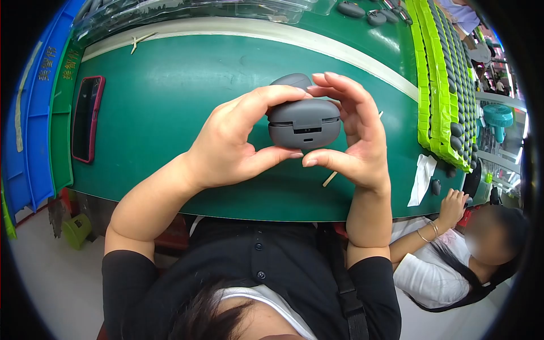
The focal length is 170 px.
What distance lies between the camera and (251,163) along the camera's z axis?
0.16m

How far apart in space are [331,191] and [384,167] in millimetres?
132

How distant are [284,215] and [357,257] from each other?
167mm

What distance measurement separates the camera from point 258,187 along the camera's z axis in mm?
271

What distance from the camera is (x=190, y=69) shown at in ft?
0.68

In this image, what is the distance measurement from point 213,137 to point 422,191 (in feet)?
1.75

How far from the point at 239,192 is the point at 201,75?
19.0 cm

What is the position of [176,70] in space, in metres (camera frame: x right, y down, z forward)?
(-0.138, -0.161, 0.203)

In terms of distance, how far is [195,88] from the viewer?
21.7 cm

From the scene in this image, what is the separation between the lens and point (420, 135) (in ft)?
0.94

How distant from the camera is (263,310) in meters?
0.17

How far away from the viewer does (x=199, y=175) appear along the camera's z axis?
159 millimetres

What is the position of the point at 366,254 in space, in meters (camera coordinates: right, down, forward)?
(0.185, 0.145, 0.262)

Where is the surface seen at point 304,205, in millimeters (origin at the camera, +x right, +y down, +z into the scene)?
(65, 52, 296)

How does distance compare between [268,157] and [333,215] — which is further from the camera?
[333,215]

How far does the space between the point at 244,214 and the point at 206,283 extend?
14.3 cm

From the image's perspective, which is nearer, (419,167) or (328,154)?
(328,154)

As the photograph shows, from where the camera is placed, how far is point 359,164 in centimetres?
16.3

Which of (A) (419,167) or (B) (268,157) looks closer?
(B) (268,157)

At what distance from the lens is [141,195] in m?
0.17

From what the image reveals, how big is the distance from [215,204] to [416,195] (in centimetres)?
49.6
